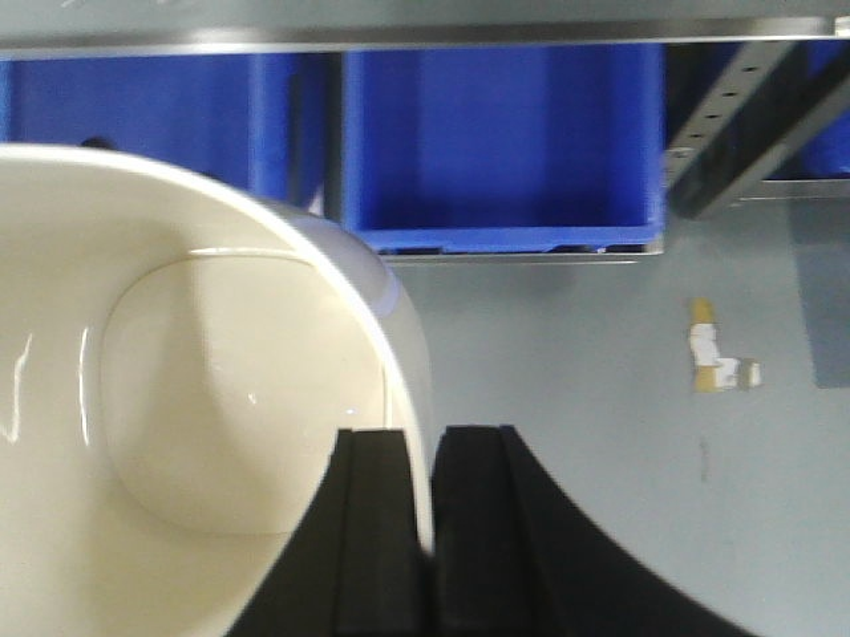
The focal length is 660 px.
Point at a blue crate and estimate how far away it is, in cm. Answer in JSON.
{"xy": [514, 149], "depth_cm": 90.4}
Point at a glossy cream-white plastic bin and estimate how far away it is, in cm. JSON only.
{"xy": [195, 332], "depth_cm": 18.7}
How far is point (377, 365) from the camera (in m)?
0.191
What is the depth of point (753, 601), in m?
1.067
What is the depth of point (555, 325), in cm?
105.3
